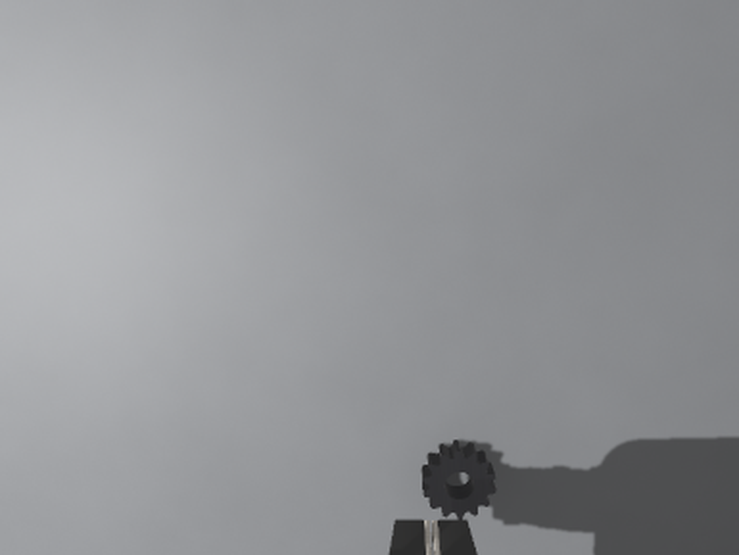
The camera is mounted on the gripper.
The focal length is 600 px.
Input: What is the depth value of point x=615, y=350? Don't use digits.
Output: Eight inches.
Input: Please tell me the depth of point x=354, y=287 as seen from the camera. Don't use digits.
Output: Eight inches.
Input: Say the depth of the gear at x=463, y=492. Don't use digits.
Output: Eight inches.
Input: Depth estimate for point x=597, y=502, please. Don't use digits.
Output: Eight inches.
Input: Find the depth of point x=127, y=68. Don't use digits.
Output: Seven inches.
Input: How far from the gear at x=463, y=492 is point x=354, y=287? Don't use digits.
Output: Three inches.
